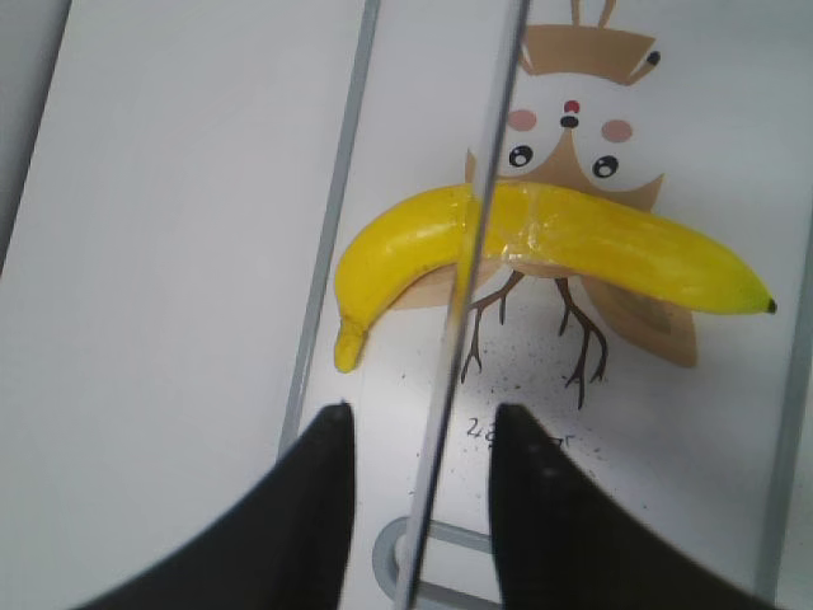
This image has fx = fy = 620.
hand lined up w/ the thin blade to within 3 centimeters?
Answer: No
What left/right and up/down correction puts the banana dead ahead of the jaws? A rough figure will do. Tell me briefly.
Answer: Go 8 centimeters to the right and 0 centimeters up.
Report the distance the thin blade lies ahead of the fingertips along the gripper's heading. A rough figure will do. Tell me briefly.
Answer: Roughly 20 centimeters.
